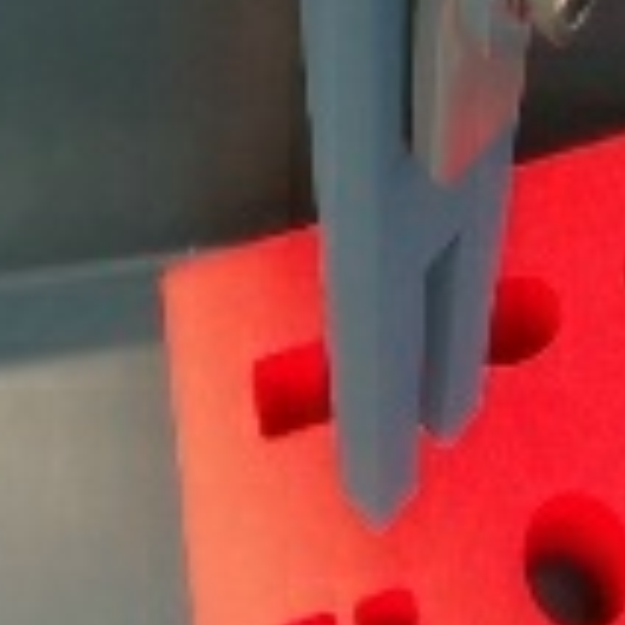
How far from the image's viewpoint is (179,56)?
357mm

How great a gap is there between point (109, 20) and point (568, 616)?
23.4cm

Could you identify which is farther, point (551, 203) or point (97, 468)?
point (97, 468)

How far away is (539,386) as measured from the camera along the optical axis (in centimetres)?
31.6

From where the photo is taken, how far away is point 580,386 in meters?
0.315

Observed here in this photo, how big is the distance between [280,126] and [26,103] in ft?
0.328

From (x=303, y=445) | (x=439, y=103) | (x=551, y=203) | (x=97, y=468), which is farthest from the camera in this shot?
(x=97, y=468)

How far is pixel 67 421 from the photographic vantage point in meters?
0.384

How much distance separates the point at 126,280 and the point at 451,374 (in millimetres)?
225

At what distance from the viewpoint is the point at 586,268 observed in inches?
13.06

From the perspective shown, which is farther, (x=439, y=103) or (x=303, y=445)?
(x=303, y=445)

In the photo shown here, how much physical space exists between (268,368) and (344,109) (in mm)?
200

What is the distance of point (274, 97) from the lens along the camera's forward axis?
14.61 inches

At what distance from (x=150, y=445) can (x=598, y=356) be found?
17.8 centimetres

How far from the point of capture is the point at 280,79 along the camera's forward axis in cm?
36.7

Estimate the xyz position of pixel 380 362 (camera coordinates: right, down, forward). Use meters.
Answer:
(0.014, 0.007, 0.182)

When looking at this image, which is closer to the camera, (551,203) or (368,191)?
(368,191)

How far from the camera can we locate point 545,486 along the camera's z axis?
0.993 feet

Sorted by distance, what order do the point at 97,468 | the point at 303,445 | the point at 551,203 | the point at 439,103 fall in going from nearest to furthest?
the point at 439,103 → the point at 303,445 → the point at 551,203 → the point at 97,468

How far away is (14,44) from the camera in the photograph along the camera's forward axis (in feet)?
1.143

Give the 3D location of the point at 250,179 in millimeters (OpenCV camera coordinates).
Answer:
(-26, -43, 394)

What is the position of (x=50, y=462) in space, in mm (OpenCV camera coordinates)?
(-105, 45, 379)

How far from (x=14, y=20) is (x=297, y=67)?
107 millimetres
